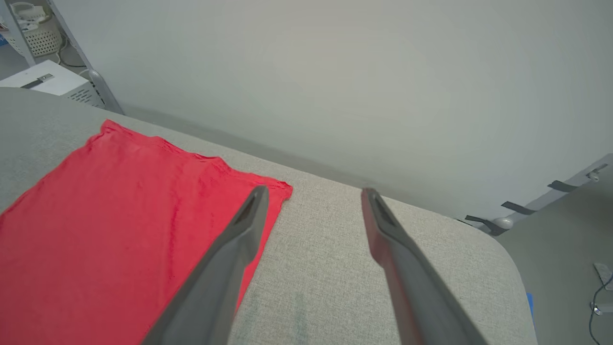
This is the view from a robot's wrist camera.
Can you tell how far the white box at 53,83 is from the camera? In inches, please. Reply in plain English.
The depth of the white box at 53,83 is 28.7 inches.
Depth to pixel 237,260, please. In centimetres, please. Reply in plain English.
Looking through the camera, pixel 237,260 is about 7.3 centimetres away.
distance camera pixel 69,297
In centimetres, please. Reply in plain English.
From where the picture was taken, pixel 69,297 is about 23.1 centimetres away.
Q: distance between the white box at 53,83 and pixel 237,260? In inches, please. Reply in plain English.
The segment joining the white box at 53,83 and pixel 237,260 has a length of 42.7 inches.
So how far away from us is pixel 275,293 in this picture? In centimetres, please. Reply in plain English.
From the lens, pixel 275,293 is about 26.3 centimetres away.
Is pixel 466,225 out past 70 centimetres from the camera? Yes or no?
no
